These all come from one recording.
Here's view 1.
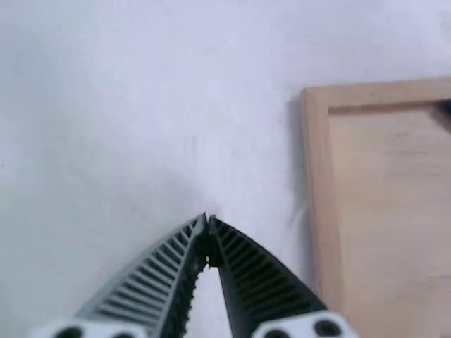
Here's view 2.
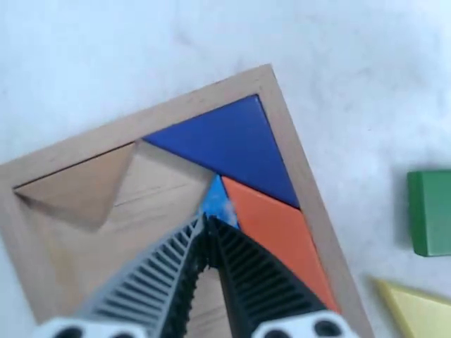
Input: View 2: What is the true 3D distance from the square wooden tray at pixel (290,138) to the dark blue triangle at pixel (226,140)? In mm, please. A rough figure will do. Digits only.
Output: 26
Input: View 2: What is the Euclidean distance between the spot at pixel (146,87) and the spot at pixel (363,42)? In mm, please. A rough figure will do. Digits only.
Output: 95
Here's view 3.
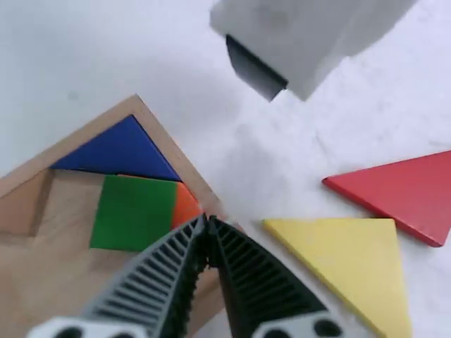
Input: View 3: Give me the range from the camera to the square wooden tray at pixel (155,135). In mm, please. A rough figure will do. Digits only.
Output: 175
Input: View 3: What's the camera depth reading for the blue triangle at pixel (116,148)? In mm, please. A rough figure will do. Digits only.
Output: 171
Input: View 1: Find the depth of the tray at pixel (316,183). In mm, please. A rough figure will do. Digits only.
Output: 141
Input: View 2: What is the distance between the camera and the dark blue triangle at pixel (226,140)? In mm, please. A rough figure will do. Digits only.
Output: 124
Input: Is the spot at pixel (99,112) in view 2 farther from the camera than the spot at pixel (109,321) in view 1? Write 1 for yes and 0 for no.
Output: 1
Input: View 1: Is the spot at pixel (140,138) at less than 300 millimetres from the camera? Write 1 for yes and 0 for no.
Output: 1
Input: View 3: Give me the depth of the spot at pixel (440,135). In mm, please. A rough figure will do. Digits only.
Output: 190
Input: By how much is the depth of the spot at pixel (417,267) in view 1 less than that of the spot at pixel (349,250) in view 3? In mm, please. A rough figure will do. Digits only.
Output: 23
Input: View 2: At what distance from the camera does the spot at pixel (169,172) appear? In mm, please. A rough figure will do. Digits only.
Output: 130
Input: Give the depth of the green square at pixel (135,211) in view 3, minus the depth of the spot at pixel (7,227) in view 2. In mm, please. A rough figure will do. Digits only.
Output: 31
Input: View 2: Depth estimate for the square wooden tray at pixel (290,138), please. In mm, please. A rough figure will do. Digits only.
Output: 127
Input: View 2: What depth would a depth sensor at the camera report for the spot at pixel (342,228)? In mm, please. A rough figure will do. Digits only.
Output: 137
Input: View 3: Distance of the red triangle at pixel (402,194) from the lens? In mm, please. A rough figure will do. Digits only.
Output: 172
